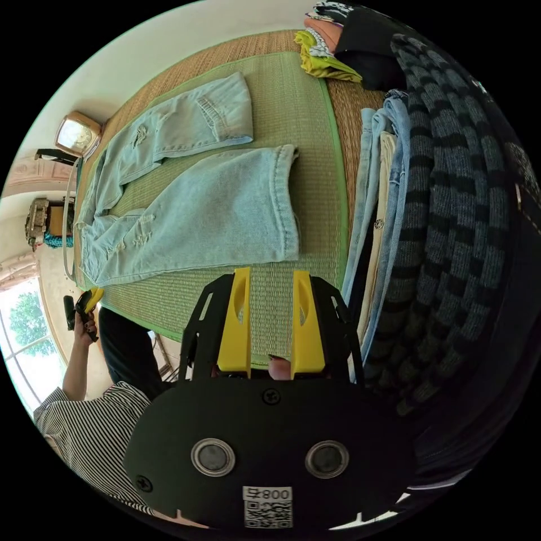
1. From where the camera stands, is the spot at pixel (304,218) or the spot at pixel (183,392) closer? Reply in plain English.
The spot at pixel (304,218) and the spot at pixel (183,392) differ in depth, and the closer of them is the spot at pixel (183,392).
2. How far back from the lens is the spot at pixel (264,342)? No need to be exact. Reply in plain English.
In this image, the depth of the spot at pixel (264,342) is roughly 245mm.
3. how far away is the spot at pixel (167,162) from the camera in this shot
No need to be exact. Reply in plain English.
Measured from the camera, the spot at pixel (167,162) is 244mm away.
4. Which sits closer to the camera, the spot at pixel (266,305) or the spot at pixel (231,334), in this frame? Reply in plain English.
In the depth comparison of the spot at pixel (266,305) and the spot at pixel (231,334), the closer one is the spot at pixel (231,334).
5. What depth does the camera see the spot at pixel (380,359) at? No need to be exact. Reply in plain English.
The spot at pixel (380,359) appears at a camera distance of 105mm.
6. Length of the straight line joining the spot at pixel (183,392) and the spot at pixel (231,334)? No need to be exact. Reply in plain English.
In the real scene, the spot at pixel (183,392) and the spot at pixel (231,334) are separated by 34mm, point to point.
